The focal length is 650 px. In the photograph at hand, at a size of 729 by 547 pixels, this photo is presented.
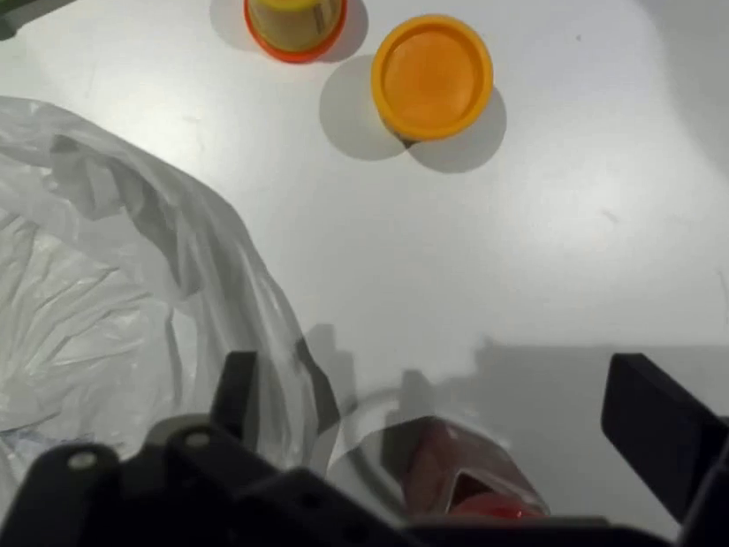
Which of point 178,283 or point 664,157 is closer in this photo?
point 178,283

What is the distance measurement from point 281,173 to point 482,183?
102mm

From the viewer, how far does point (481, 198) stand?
337 millimetres

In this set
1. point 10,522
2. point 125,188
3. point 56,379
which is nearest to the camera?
point 10,522

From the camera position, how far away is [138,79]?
326 millimetres

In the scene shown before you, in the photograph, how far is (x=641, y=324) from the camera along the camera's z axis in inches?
13.51

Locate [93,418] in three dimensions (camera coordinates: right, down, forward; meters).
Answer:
(-0.141, 0.076, 0.327)

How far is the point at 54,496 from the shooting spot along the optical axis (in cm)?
9.4

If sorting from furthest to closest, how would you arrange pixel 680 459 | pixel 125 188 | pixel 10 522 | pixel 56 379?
pixel 56 379 → pixel 125 188 → pixel 680 459 → pixel 10 522

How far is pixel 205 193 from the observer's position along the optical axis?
32.4 cm

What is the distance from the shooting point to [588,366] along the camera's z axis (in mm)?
344

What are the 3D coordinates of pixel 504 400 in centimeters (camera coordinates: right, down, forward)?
(7.2, 6.6, 34.3)

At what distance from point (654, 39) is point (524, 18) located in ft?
0.210

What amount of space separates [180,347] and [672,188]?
261mm

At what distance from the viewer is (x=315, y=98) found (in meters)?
0.330

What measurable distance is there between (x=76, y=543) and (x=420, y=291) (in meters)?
0.263

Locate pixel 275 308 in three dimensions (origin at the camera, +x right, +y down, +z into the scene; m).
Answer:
(-0.045, 0.018, 0.320)

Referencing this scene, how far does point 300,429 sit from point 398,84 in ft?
0.528

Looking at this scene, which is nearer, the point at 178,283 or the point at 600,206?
the point at 178,283

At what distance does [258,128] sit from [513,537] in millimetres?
271

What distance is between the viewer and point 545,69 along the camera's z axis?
333mm

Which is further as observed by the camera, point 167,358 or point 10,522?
point 167,358

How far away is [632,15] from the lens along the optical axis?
33.2cm
